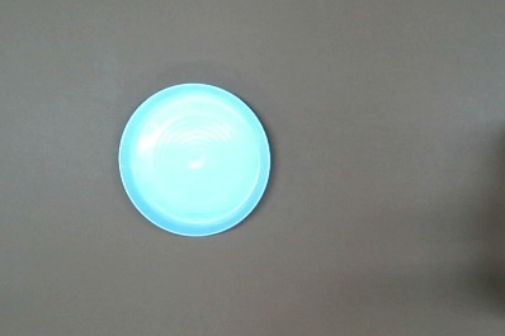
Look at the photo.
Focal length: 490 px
### The light blue plate width in mm? Roughly is fine.
183 millimetres

